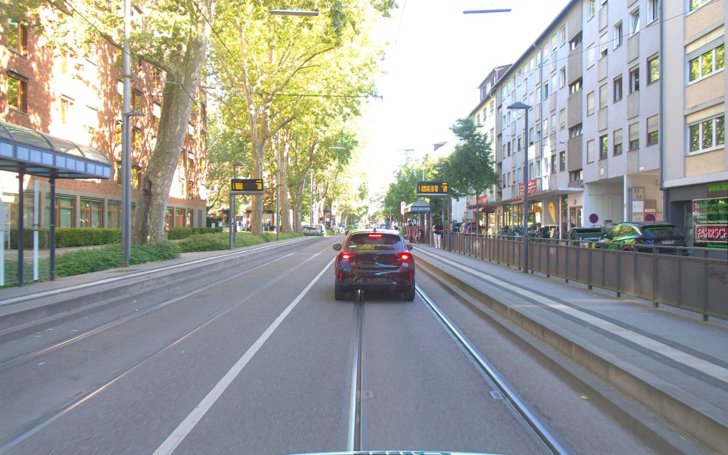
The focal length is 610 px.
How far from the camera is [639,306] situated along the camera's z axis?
31.4 feet

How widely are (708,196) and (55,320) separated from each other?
2382 cm

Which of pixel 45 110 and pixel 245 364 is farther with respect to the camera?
pixel 45 110

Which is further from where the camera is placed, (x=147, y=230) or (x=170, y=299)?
(x=147, y=230)

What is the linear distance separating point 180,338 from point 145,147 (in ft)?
159

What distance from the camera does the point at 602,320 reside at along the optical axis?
25.8 ft

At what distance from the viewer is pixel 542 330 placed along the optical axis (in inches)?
306

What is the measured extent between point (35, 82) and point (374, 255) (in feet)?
103

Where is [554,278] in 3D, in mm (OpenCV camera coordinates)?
(4517, 1262, 14944)

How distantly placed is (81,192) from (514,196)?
35.7 meters

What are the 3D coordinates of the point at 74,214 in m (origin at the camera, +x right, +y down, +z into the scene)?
(-19.57, -0.58, 40.54)

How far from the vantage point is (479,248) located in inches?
983

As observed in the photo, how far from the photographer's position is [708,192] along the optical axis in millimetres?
24361

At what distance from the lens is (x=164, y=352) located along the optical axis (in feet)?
24.8

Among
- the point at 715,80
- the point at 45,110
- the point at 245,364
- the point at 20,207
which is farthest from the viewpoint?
the point at 45,110

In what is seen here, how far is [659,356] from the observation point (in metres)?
5.75

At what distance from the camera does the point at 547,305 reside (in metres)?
9.47

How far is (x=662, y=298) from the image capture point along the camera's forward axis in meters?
9.64

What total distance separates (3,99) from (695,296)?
112ft

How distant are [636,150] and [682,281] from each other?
77.9 feet

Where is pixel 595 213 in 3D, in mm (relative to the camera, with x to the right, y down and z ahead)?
(14080, -626, 38135)

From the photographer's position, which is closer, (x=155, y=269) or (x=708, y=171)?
(x=155, y=269)

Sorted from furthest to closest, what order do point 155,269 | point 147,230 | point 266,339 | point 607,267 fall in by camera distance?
point 147,230 > point 155,269 > point 607,267 > point 266,339
